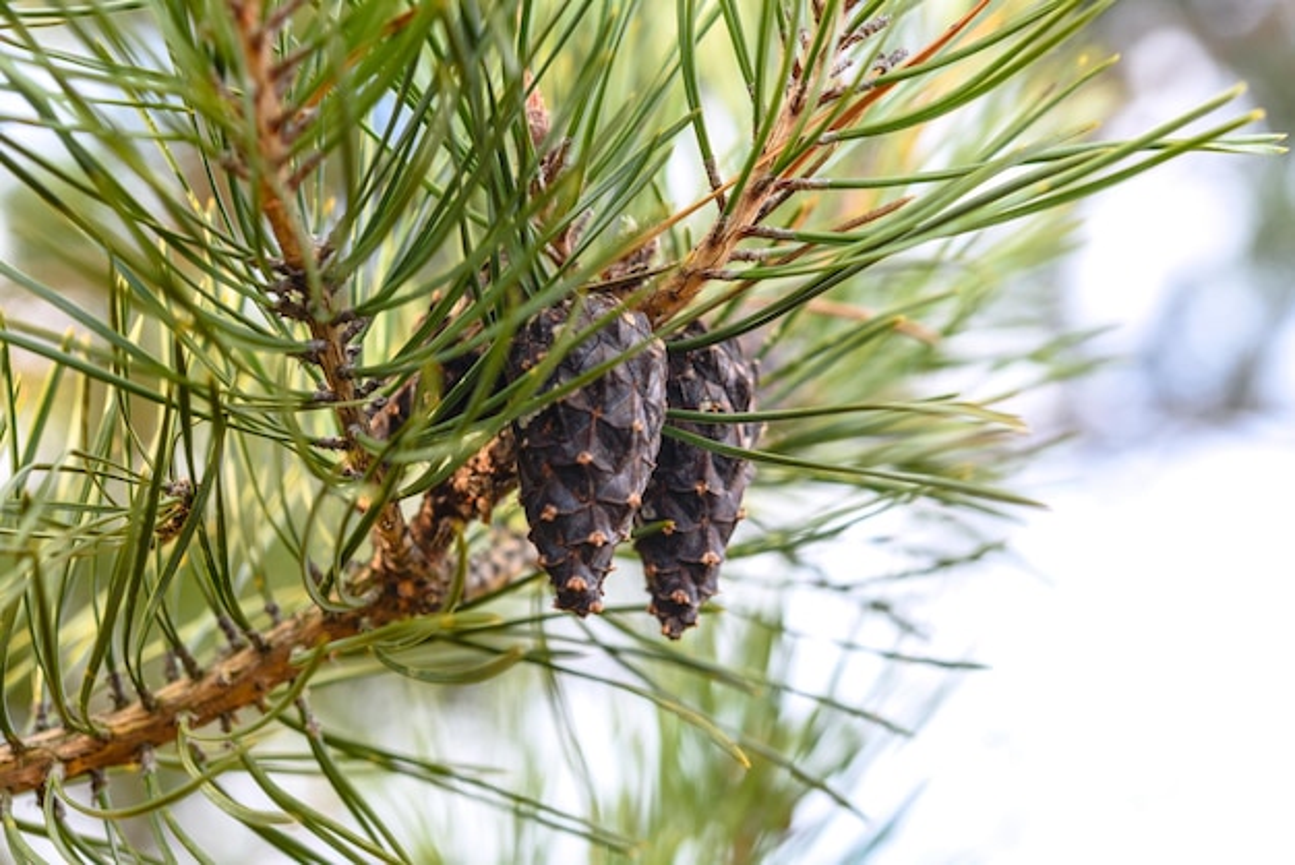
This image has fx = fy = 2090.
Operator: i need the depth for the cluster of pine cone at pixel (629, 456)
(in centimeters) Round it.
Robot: Around 30 cm.
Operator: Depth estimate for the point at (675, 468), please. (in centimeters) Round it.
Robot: Around 33 cm.
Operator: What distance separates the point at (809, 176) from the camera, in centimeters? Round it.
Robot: Around 31 cm.
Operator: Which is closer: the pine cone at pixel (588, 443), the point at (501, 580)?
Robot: The pine cone at pixel (588, 443).
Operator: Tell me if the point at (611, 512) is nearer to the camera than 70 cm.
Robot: Yep.
